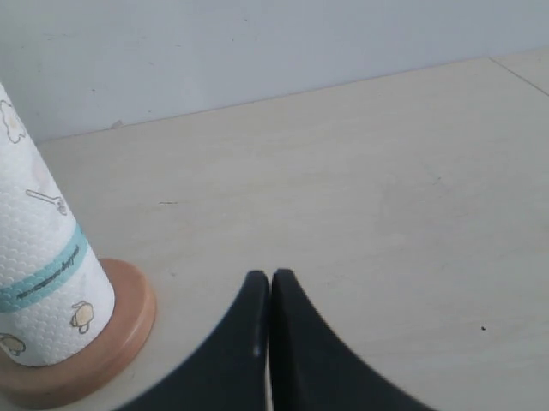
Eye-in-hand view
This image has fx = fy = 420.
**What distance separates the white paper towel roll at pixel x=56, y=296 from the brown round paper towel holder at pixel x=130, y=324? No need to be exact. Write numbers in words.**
six centimetres

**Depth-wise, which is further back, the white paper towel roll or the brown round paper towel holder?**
the brown round paper towel holder

